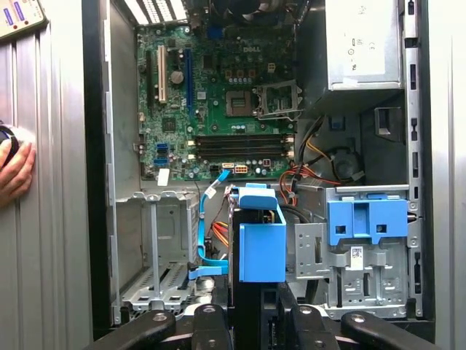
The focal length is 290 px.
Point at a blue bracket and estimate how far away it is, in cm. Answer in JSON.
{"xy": [377, 218], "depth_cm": 29.5}
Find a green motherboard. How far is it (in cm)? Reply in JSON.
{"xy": [207, 122], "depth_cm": 44.9}
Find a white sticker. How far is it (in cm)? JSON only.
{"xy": [357, 251], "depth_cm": 30.4}
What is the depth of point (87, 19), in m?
0.294
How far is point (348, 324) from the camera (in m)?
0.101
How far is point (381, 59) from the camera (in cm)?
30.7
